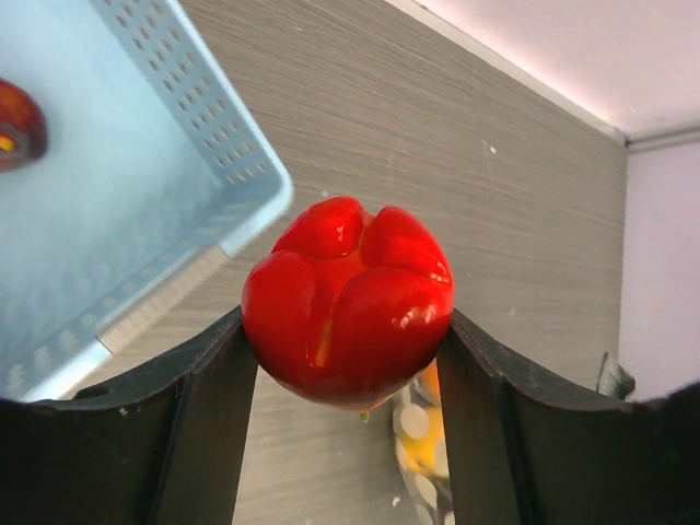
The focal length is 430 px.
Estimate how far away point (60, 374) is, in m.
0.20
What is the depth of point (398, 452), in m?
0.41
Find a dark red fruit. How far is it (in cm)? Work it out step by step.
Location: (18, 121)
Edges: (24, 91), (24, 164)
Size in pixels = 164 − 91 = 73 px
Real size ≈ 4.0 cm
Depth = focal length × real size ÷ size in pixels = 430 × 4.0 ÷ 73 = 23.6 cm
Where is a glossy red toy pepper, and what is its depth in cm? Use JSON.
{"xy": [348, 301], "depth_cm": 11.0}
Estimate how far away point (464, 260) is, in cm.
50.3
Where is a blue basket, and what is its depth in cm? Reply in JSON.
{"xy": [165, 197], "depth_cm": 30.8}
